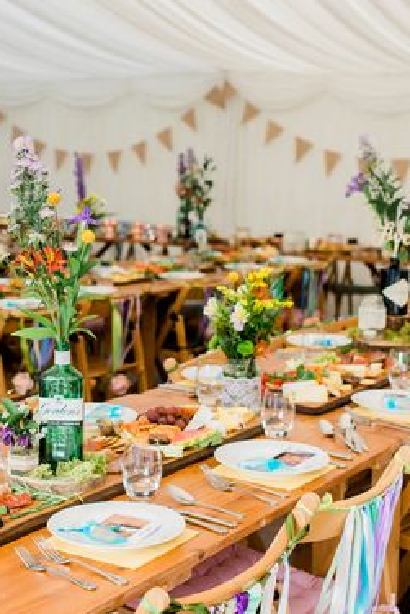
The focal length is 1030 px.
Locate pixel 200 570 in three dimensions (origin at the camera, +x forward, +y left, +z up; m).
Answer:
(2.65, 0.01, -0.66)

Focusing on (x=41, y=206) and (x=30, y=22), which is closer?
(x=41, y=206)

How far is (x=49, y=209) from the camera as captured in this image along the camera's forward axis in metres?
2.31

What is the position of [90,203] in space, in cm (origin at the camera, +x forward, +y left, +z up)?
(260, 29, 26)

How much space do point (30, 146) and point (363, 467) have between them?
45.2 inches

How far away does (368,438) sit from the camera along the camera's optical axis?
2844mm

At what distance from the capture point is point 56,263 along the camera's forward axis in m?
2.34

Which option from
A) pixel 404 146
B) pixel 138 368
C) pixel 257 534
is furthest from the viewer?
pixel 404 146

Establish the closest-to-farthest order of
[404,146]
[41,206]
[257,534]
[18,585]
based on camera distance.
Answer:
[18,585], [41,206], [257,534], [404,146]

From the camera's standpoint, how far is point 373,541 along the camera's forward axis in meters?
2.26

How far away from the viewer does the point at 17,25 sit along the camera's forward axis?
29.2ft

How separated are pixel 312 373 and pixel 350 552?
1293 mm

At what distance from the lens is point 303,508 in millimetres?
2002

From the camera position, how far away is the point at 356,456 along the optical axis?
105 inches

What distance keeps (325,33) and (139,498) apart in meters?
6.13

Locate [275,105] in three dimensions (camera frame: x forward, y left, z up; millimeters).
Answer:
(10094, -692, 1986)

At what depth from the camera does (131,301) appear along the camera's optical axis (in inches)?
216

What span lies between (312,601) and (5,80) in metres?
10.3

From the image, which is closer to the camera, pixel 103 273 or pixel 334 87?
pixel 103 273

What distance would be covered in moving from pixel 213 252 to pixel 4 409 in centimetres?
516

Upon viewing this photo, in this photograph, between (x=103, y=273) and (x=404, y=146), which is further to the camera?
(x=404, y=146)

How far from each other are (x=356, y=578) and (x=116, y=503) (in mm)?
530

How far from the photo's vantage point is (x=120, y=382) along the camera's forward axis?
11.7ft
